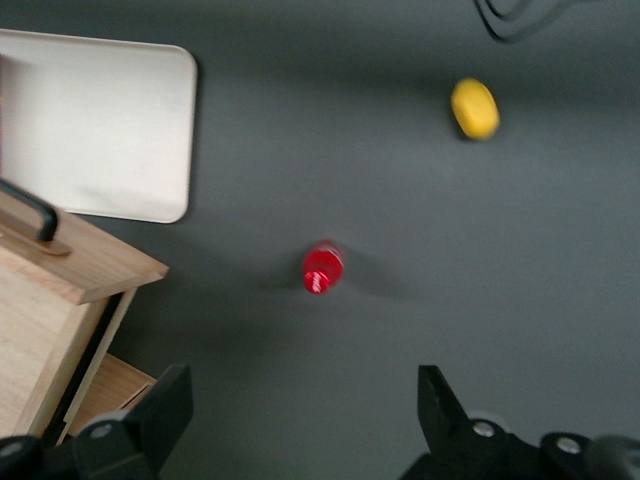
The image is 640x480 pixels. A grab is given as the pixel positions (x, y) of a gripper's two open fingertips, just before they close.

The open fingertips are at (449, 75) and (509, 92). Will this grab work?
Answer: No

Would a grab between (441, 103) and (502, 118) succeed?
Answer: Yes

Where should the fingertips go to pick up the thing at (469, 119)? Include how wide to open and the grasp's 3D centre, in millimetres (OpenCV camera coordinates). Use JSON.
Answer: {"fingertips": [[448, 122], [495, 99]], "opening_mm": 72, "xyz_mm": [212, -187, 552]}

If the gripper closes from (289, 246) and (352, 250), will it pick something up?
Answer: No

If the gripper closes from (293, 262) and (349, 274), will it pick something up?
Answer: Yes

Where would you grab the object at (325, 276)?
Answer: [[288, 271], [351, 274]]

